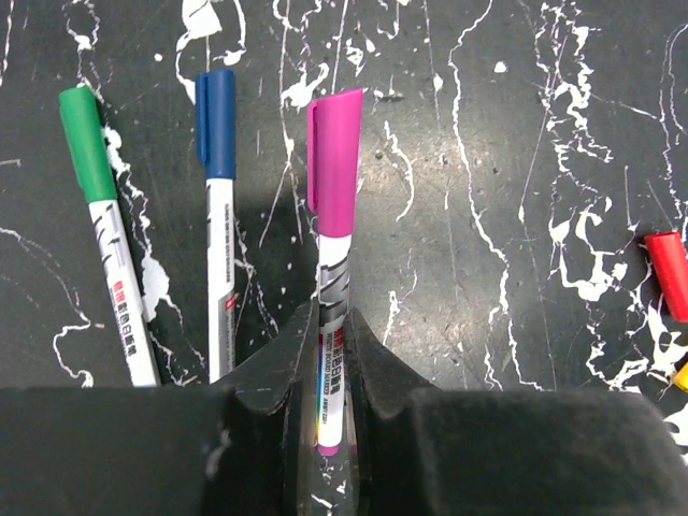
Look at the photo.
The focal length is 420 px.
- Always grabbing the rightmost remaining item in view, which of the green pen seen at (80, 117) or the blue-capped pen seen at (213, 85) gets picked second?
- the green pen
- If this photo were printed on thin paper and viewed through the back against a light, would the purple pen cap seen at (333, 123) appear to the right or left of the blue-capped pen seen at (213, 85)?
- left
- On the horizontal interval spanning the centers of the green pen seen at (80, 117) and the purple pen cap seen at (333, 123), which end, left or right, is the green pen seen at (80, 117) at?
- left
